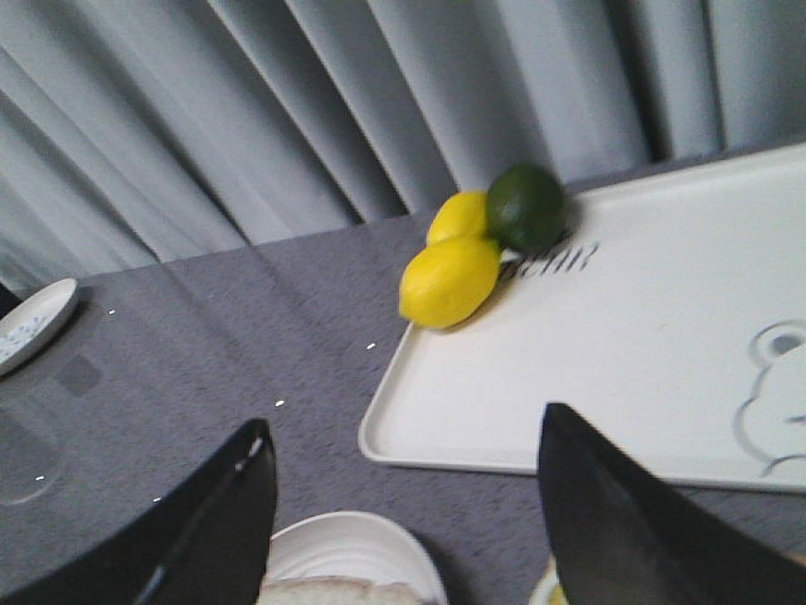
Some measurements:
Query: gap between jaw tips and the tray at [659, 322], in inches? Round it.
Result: 13
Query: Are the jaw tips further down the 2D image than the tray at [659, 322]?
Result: yes
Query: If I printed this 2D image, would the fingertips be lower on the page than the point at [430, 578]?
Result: no
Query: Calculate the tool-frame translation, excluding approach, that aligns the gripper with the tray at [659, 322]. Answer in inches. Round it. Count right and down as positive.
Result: (6, 4)
